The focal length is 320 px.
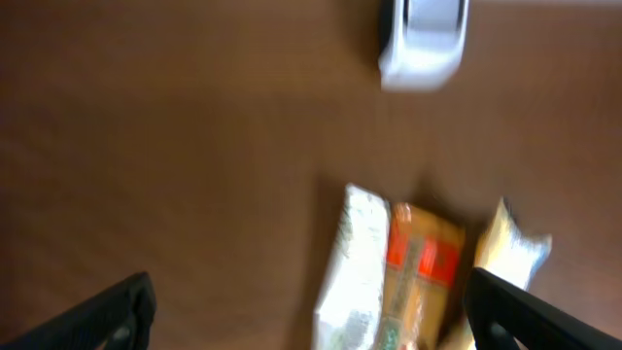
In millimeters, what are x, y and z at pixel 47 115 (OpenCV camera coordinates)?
(-255, -59, 299)

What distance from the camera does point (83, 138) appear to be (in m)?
0.305

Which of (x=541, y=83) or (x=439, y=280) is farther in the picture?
(x=541, y=83)

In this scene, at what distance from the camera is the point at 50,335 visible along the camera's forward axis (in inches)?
2.50

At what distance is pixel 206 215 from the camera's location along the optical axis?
324mm

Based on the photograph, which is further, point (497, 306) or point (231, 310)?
point (231, 310)

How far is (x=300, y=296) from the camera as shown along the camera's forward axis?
0.338 m

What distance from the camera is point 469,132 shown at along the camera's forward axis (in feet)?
1.273

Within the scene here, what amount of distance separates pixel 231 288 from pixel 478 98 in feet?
1.205

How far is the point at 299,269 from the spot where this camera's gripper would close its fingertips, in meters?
0.253

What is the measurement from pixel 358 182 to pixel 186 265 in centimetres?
20.1

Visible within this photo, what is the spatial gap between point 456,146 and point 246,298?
29.9cm

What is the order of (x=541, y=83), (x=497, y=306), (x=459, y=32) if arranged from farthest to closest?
(x=541, y=83)
(x=459, y=32)
(x=497, y=306)

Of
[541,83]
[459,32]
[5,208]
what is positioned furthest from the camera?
[541,83]

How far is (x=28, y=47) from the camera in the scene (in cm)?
29.9

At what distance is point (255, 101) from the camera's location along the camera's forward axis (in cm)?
33.8

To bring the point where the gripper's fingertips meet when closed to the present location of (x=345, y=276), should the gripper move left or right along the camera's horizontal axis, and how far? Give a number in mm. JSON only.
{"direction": "right", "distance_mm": 33}

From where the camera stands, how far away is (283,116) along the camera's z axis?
34.4 centimetres

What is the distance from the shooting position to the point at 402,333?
1.062ft

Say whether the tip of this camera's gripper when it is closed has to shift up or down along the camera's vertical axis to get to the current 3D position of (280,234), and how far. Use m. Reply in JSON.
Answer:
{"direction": "down", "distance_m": 0.028}

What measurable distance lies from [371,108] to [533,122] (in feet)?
0.734

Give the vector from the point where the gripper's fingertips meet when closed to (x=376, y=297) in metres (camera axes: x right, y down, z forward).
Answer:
(0.065, 0.087, 0.221)

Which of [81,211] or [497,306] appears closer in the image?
[497,306]

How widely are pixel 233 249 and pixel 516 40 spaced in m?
0.439

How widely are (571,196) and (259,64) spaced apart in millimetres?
434

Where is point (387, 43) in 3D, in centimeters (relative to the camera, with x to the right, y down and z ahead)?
(8.2, -14.7, 34.6)

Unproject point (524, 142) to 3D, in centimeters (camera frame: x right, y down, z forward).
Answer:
(27.3, -4.4, 40.3)
